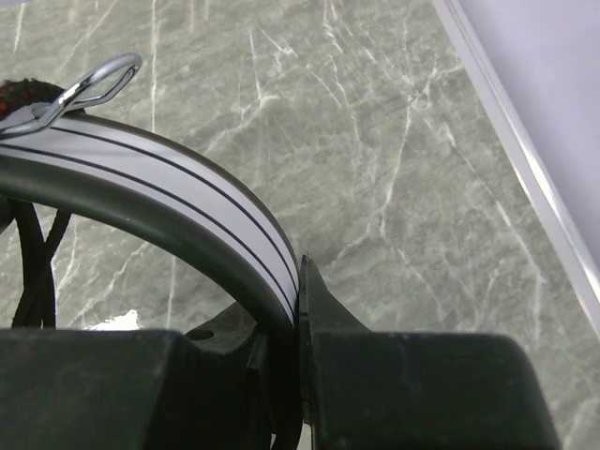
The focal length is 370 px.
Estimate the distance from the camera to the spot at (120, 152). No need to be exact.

approx. 8 centimetres

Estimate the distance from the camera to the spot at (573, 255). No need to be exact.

approx. 42 centimetres

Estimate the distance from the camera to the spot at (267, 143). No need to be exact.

approx. 41 centimetres

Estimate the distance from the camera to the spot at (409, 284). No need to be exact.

approx. 39 centimetres

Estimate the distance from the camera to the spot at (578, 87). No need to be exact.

approx. 40 centimetres

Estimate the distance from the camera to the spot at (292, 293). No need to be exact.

approx. 10 centimetres

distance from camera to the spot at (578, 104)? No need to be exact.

approx. 41 centimetres

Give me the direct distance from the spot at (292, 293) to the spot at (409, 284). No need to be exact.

approx. 31 centimetres

